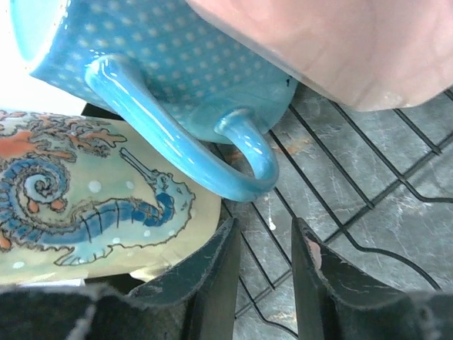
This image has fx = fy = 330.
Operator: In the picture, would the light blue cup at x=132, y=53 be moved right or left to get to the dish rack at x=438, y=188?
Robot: right
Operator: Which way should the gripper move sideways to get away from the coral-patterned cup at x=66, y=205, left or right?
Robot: right
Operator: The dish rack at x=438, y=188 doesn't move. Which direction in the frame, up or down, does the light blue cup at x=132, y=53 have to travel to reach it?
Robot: down
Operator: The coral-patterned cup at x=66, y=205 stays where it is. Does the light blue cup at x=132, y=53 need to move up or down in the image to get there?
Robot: down
